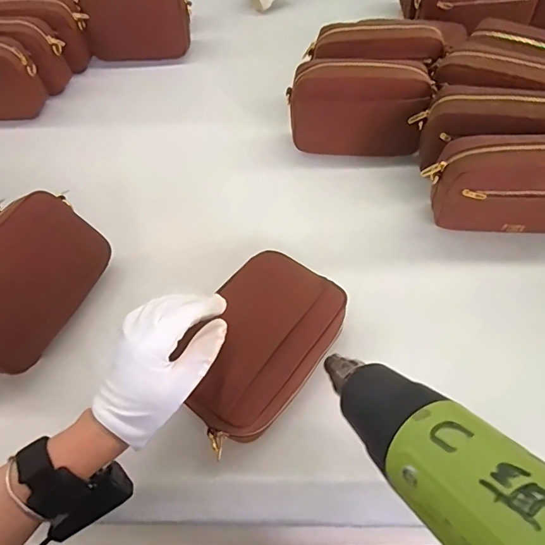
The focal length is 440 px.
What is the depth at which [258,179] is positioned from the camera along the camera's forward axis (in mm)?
671

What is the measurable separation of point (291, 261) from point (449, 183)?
204 mm

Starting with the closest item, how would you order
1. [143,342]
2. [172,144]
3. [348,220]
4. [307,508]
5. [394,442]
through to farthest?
[394,442] < [143,342] < [307,508] < [348,220] < [172,144]

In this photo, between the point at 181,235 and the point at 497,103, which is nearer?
the point at 497,103

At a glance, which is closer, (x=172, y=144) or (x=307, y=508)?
(x=307, y=508)

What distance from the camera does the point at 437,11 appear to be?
73.2cm

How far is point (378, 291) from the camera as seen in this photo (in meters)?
0.570

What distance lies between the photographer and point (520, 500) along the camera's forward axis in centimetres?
20.7

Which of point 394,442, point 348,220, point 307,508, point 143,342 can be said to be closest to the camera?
point 394,442

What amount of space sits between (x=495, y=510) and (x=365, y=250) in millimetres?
414

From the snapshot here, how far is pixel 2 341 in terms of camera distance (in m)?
0.468

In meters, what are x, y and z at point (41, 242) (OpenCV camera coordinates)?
(-0.255, -0.033, 0.490)

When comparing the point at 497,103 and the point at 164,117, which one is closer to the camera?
the point at 497,103

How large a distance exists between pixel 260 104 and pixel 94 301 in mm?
439

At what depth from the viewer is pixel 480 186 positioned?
0.498 metres

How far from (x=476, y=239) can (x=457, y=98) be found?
17.6 cm

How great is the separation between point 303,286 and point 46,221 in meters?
0.297

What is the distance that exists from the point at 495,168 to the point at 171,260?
0.411m

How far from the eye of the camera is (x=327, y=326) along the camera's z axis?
45.8 centimetres

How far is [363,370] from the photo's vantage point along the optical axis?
0.342 metres

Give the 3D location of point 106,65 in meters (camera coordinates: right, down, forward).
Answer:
(-0.321, -0.401, 0.858)

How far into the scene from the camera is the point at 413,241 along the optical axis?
0.593 m

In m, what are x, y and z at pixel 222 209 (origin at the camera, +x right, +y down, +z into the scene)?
(-0.073, -0.092, 0.650)
